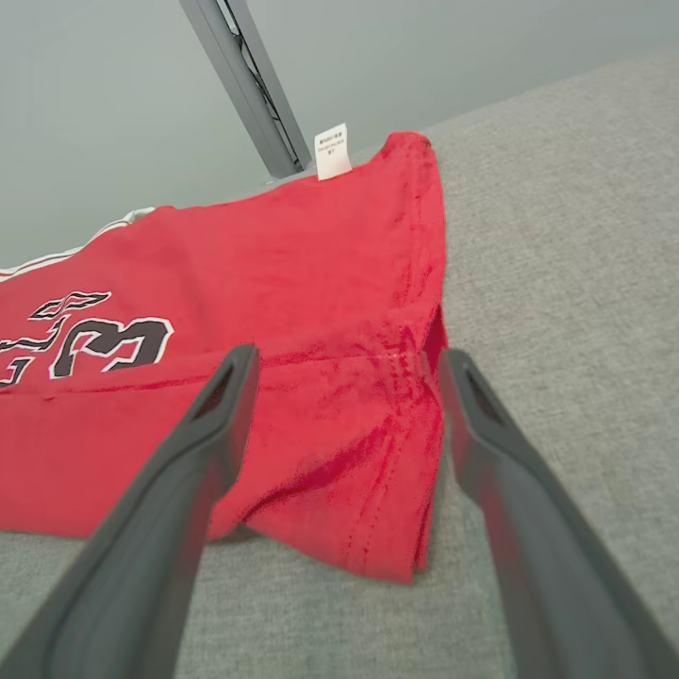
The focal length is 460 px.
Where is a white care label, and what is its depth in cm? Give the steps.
Location: (333, 163)
Edge pixels: (329, 129), (335, 176)
Size in pixels = √((335 − 329)² + (176 − 129)²) = 47 px
Real size ≈ 3.1 cm
Distance from the camera = focal length × real size ÷ size in pixels = 460 × 3.1 ÷ 47 = 30.3 cm
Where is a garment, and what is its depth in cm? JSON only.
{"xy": [27, 389], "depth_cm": 23.0}
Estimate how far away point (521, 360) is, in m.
0.16
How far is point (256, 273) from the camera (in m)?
0.24
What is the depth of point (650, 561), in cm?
11.0
